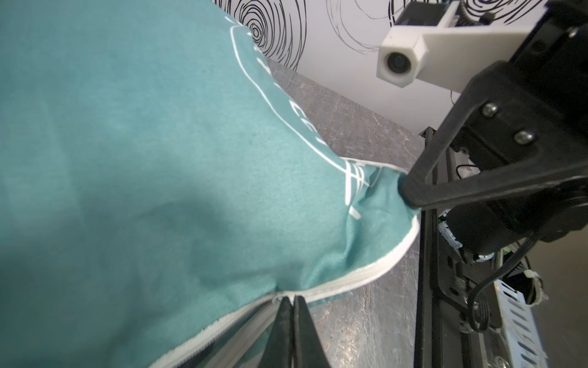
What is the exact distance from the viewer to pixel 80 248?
0.067m

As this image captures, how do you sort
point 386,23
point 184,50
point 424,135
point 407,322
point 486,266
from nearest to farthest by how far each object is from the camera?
point 184,50 < point 407,322 < point 486,266 < point 386,23 < point 424,135

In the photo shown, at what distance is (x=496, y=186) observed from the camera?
110 millimetres

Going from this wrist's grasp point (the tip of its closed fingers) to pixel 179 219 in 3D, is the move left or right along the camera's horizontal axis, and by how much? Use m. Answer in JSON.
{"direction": "left", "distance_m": 0.043}

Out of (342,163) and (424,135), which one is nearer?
(342,163)

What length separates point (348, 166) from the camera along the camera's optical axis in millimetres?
108

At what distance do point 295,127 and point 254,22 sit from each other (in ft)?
1.903

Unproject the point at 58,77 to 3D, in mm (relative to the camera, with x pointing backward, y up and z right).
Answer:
(-74, 36, -85)

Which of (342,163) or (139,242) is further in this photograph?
(342,163)

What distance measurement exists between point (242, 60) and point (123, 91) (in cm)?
5.7

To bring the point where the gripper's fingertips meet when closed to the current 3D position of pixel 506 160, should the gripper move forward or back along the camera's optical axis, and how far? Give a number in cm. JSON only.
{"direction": "forward", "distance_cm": 2.5}

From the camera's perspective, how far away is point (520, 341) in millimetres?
208

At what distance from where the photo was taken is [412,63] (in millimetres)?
152

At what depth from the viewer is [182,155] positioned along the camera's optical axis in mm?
81

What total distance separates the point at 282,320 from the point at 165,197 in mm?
61

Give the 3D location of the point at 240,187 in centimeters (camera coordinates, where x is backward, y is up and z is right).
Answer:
(-8.5, -0.1, -2.1)

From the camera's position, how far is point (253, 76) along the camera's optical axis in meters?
0.107

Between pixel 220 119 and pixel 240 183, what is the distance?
0.090ft

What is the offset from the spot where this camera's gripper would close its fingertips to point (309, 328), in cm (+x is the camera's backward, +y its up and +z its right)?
(2.4, 0.3, 0.6)

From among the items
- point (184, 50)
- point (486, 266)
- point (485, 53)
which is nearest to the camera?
point (184, 50)

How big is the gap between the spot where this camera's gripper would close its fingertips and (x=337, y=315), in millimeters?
111

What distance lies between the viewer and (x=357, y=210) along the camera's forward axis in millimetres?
109

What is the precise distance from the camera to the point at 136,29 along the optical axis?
0.089 meters

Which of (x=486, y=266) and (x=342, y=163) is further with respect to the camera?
(x=486, y=266)

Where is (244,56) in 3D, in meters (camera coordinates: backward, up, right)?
(-0.113, 0.066, -0.026)

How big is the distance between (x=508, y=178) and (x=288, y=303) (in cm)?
12.8

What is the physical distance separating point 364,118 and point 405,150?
10.3 cm
